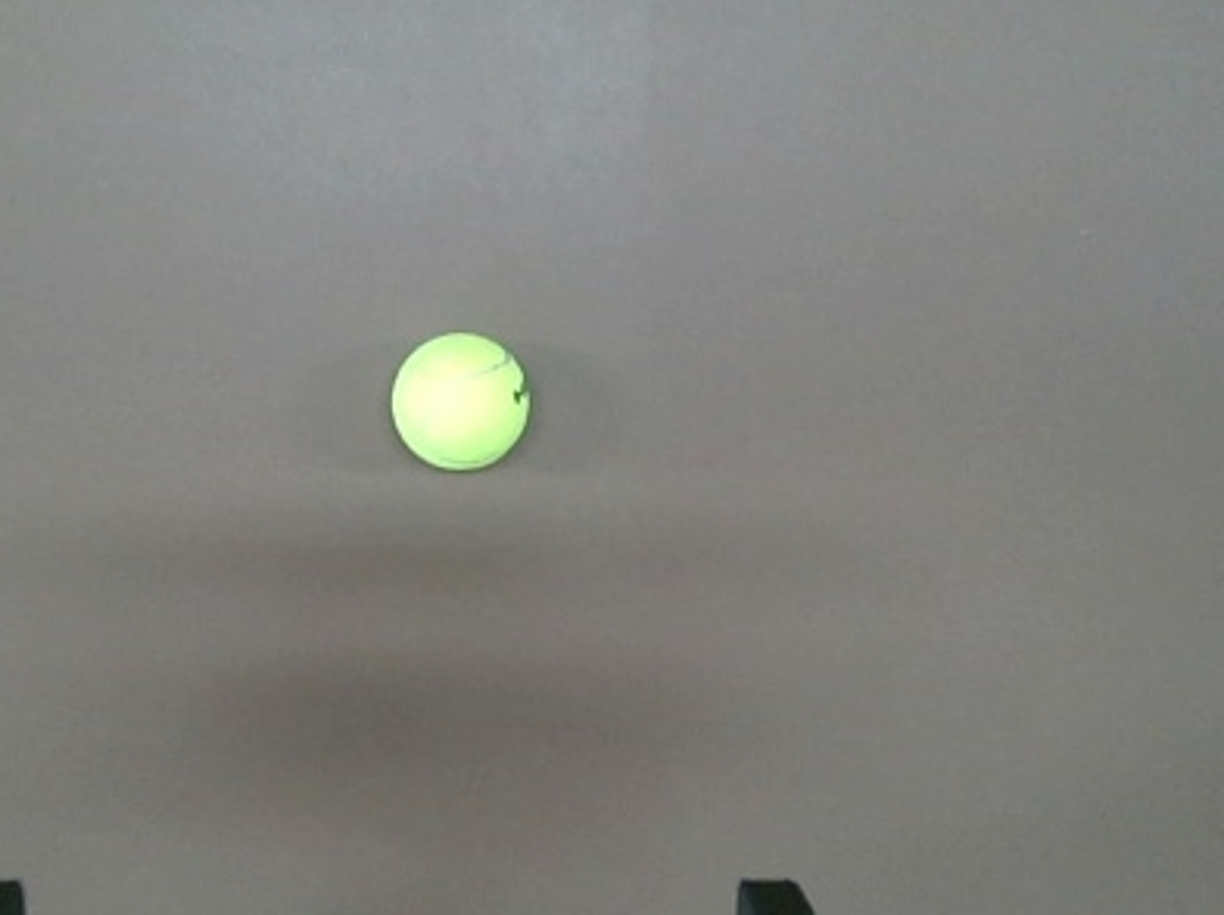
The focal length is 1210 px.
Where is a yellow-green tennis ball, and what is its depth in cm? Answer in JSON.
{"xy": [462, 384], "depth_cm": 54.3}
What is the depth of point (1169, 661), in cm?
60.1
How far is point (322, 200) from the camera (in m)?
0.557
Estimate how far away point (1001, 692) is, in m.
0.604
